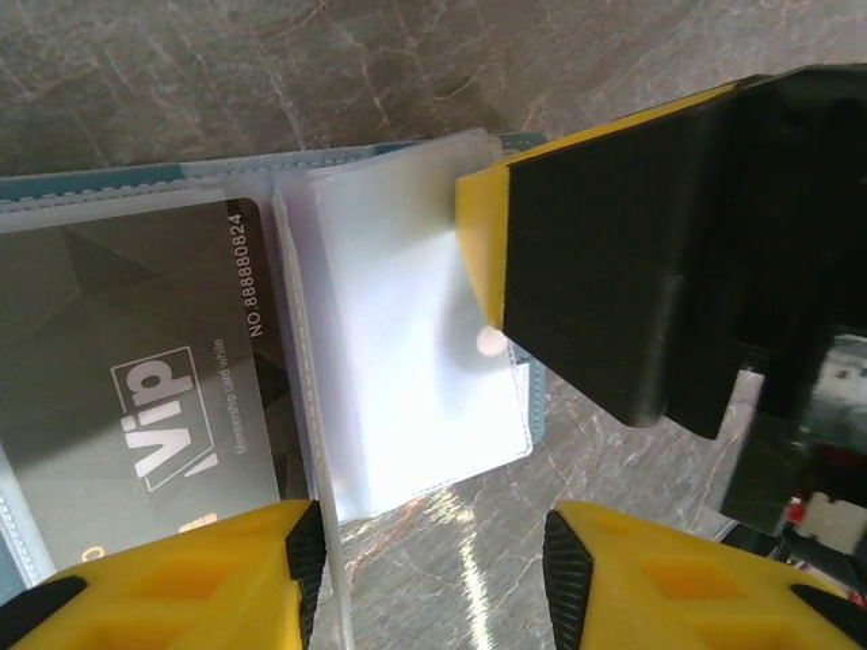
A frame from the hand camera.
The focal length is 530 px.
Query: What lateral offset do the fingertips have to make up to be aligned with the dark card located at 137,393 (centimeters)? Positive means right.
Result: -6.0
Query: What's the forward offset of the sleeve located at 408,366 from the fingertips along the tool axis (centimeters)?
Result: 5.3
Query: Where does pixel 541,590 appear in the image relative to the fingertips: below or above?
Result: below
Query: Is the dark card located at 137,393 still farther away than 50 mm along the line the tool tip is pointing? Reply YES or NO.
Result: NO
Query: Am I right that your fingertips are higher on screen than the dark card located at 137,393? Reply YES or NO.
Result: NO
